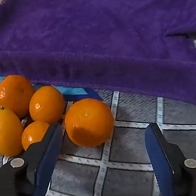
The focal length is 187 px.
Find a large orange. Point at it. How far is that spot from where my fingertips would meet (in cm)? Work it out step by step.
Where the fingertips would meet: at (104, 130), depth ≈ 12.9 cm
Large orange: at (89, 121), depth ≈ 13.7 cm
Ahead = object depth − fingertip depth = 13.7 − 12.9 = 0.8 cm
Right of the fingertips ≈ -1.1 cm
Down from the fingertips ≈ -0.5 cm
Total distance = √(ahead² + right² + down²) = √(0.8² + (-1.1)² + (-0.5)²) = 1.4 cm
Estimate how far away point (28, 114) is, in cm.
17.4
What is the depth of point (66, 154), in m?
0.145
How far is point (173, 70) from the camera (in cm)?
15.4
